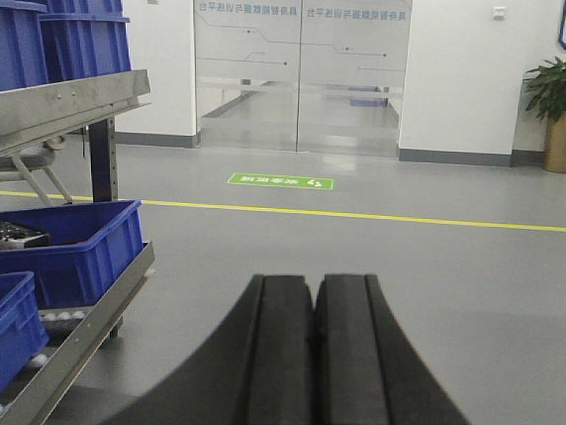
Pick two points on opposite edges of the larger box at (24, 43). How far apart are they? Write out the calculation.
True size: about 14.9 cm
Endpoints: (24, 2), (24, 86)
Apparent size = 86 - 2 = 84 px
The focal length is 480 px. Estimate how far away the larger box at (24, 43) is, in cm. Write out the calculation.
Distance from the camera = focal length * true size / apparent size = 480 * 14.9 / 84 = 85.1 cm
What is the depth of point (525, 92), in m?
4.196
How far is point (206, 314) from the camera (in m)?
1.821
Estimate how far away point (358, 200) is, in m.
3.179
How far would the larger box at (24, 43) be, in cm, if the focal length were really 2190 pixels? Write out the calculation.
Distance from the camera = focal length * true size / apparent size = 2190 * 14.9 / 84 = 388.5 cm
